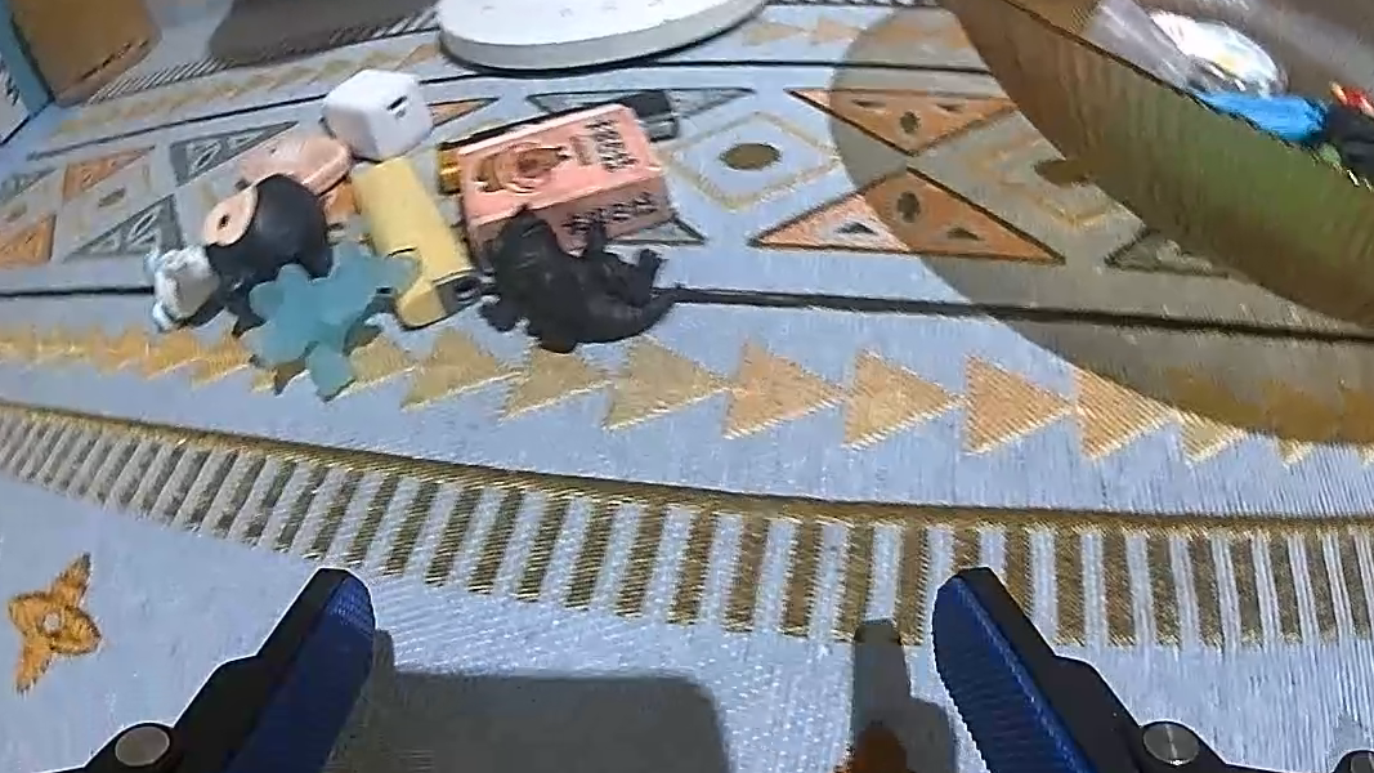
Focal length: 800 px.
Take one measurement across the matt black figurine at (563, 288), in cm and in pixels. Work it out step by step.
True size ≈ 5.0 cm
Edge pixels: (481, 262), (661, 319)
Size in the image = √((661 - 481)² + (319 - 262)²) = 189 px
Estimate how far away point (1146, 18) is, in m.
0.21
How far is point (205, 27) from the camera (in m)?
0.47
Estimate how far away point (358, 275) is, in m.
0.20
